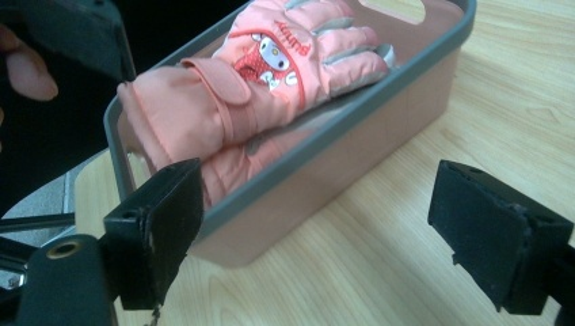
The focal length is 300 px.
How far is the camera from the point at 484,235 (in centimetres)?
7.1

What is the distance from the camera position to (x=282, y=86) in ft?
0.644

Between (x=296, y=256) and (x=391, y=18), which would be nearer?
(x=296, y=256)

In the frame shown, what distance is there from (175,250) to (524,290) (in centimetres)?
8.0

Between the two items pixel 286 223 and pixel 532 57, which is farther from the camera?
pixel 532 57

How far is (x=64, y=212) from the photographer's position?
1.254 m

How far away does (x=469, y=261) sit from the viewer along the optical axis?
76 millimetres

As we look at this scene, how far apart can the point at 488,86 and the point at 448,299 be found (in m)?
0.181

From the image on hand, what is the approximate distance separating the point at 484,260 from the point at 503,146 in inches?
7.47

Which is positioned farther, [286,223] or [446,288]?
[286,223]

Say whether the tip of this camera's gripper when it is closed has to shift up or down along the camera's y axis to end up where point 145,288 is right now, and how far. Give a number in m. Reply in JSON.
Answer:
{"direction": "down", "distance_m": 0.021}

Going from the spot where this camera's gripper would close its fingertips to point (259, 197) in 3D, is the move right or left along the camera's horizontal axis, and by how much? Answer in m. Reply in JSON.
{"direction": "left", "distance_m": 0.025}

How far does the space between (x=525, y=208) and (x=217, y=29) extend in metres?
0.294

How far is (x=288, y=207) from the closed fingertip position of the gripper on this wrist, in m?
0.098

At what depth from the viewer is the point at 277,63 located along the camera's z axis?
0.659 ft

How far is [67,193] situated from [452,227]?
1614 millimetres

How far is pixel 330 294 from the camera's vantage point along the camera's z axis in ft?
0.664

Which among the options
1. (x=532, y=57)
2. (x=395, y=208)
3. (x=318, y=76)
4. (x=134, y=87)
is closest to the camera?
(x=134, y=87)

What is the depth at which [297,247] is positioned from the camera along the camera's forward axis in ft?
0.749

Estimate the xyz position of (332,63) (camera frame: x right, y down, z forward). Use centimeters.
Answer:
(3.2, -7.0, 20.7)

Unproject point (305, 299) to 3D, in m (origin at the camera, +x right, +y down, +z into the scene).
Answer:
(0.013, 0.096, 0.206)

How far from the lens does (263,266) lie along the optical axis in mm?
229

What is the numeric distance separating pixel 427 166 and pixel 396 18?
0.133m

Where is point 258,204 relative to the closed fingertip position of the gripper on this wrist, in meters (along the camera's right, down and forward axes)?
(-0.027, 0.019, 0.071)

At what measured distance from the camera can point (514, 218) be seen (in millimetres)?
63

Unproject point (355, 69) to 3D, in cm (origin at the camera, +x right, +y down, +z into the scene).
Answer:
(4.8, -6.5, 20.6)

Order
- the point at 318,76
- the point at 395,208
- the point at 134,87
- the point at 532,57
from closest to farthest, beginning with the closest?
the point at 134,87
the point at 318,76
the point at 395,208
the point at 532,57
